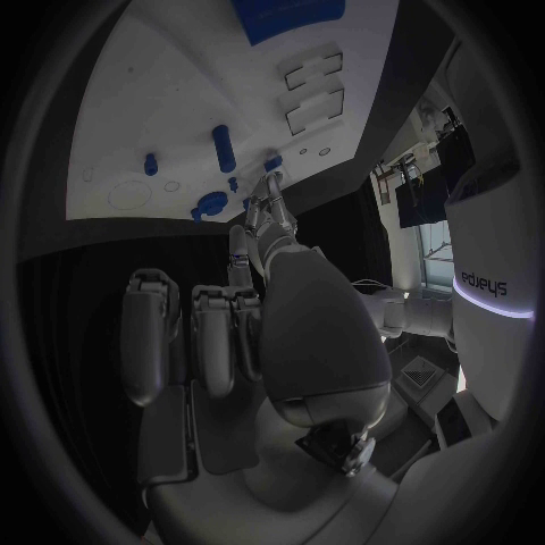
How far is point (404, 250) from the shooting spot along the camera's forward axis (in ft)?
8.755

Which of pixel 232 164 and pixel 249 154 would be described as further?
pixel 249 154

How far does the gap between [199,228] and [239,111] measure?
13.57 inches

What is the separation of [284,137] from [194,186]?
0.151 meters

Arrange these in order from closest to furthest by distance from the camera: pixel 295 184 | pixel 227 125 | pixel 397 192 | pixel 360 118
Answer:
1. pixel 227 125
2. pixel 360 118
3. pixel 295 184
4. pixel 397 192

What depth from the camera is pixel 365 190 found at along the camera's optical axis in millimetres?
1565

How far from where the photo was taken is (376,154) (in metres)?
0.312

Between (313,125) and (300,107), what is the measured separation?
0.255 ft

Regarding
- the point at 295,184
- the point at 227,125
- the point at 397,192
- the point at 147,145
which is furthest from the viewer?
the point at 397,192

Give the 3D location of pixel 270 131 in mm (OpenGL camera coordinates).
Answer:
(2, 148, -168)

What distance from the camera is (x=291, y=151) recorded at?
21.4cm

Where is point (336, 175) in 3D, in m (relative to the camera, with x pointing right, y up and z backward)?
(0.203, 0.233, -0.399)

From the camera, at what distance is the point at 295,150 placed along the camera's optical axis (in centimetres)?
21.5

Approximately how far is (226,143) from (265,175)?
0.482 ft

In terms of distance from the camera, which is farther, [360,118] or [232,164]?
[360,118]

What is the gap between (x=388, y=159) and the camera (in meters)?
1.001

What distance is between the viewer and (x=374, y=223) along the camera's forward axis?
157.4cm

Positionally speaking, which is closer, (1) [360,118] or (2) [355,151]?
(1) [360,118]

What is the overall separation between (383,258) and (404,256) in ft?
6.647

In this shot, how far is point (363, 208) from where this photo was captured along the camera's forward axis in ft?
5.010

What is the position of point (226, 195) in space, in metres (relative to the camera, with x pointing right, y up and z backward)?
(-0.088, 0.126, -0.293)

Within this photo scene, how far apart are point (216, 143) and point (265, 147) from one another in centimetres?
9.8

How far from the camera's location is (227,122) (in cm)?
11.8
